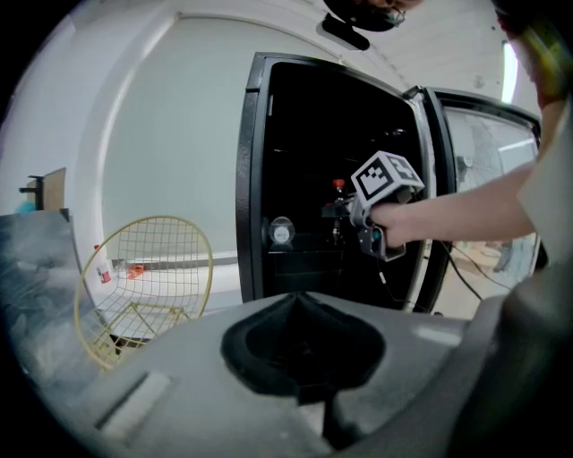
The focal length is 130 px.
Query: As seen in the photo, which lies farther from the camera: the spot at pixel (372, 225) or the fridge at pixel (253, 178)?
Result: the spot at pixel (372, 225)
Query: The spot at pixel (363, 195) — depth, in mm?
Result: 191 mm
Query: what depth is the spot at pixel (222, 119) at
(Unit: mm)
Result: 613 mm
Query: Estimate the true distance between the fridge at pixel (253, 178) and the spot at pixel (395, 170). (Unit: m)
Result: 0.190 m
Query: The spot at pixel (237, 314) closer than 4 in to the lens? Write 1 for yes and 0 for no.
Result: 1
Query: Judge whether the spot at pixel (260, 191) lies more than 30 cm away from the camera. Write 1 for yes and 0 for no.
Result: 0
